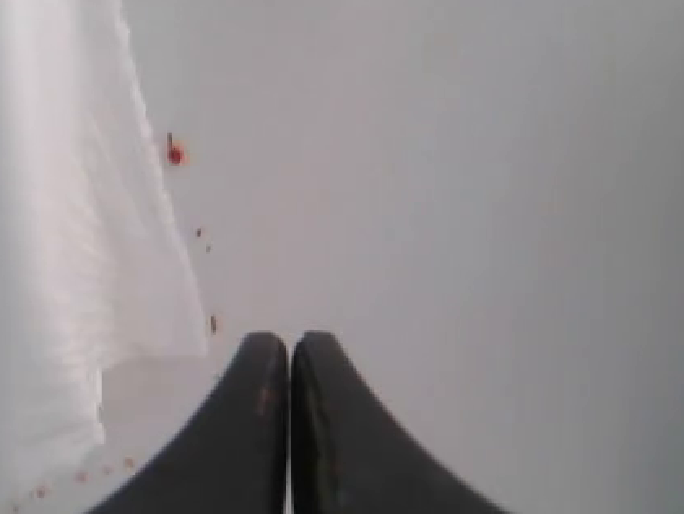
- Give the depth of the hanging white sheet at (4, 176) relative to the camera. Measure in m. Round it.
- 0.50 m.
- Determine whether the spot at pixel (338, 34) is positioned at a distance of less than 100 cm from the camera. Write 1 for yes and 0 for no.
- 1
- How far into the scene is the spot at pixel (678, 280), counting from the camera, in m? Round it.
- 0.62 m.
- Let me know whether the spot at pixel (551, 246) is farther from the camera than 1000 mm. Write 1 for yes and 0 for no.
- 0
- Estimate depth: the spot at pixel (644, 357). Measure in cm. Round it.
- 65 cm.
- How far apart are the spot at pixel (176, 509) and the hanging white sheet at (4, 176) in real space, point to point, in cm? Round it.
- 48 cm.
